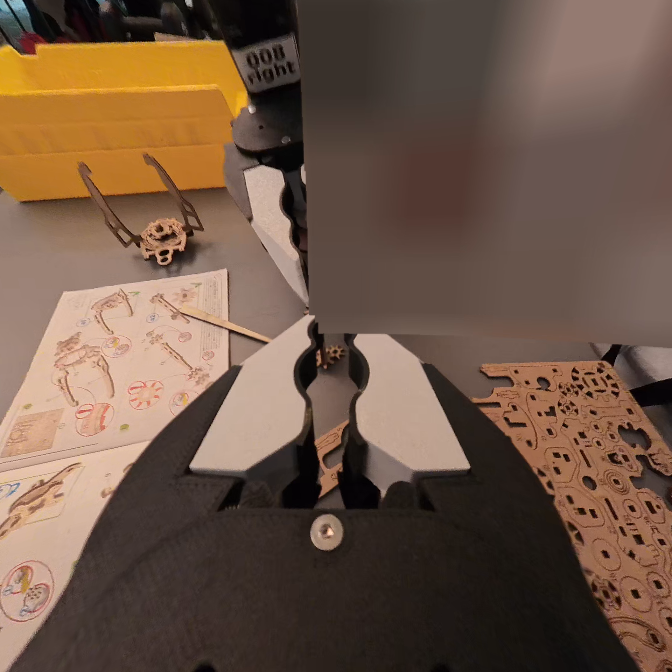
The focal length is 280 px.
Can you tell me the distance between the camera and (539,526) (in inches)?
2.13

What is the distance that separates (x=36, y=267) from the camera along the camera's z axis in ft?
0.90

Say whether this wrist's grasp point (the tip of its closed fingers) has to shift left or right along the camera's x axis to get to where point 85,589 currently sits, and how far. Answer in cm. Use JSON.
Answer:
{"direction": "left", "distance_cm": 4.1}

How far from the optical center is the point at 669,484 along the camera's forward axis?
0.17m

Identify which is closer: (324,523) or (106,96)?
(324,523)

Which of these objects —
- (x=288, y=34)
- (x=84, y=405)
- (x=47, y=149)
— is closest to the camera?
(x=288, y=34)

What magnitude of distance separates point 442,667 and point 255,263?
0.29m

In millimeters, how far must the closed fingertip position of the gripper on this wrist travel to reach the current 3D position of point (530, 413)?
155

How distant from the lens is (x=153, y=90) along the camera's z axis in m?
0.27

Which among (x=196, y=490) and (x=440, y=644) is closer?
(x=440, y=644)

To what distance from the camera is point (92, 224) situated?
0.32 meters

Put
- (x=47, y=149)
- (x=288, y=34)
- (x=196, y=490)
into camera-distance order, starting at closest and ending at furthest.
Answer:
1. (x=196, y=490)
2. (x=288, y=34)
3. (x=47, y=149)

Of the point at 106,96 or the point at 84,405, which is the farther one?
the point at 106,96

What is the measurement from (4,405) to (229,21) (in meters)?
0.28

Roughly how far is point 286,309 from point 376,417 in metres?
0.18

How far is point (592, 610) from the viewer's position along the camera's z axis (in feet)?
0.14

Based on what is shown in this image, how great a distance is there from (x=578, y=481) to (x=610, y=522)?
0.072ft

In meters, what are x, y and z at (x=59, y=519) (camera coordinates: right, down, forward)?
(-0.138, 0.092, 0.141)

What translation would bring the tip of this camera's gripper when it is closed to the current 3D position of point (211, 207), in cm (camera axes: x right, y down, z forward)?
(-15.0, -14.1, 18.8)

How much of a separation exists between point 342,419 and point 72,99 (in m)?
0.39

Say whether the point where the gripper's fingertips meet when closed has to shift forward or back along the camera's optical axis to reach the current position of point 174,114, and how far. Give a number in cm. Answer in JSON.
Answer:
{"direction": "forward", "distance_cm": 13.9}

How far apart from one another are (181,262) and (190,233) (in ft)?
0.11

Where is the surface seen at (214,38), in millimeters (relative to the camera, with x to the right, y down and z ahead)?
(-382, -930, 882)

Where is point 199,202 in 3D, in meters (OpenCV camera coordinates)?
(-0.168, -0.165, 0.347)

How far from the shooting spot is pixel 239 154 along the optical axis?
0.631 feet

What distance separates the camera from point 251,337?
0.23 meters

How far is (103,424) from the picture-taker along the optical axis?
184mm
